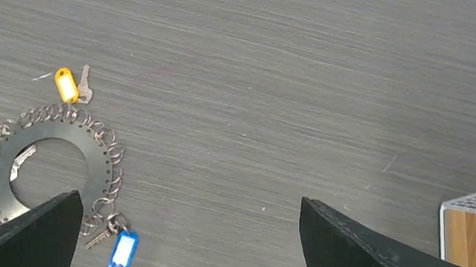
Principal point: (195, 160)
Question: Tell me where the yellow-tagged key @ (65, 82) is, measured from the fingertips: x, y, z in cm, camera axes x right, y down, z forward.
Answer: (-15.4, -11.1, 32.4)

